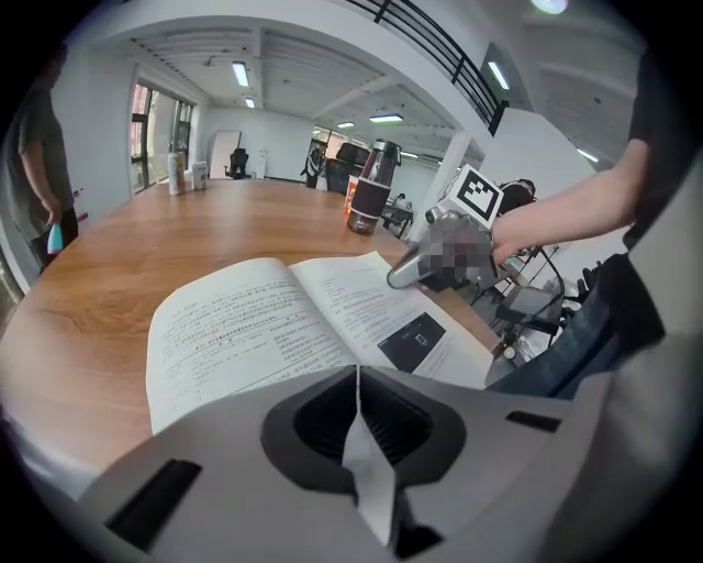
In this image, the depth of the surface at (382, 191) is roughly 15.3 inches.
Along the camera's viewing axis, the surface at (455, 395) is 2.4 inches out.
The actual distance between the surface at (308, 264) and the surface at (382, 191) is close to 12.0 inches.
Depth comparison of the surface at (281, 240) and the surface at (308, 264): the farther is the surface at (281, 240).
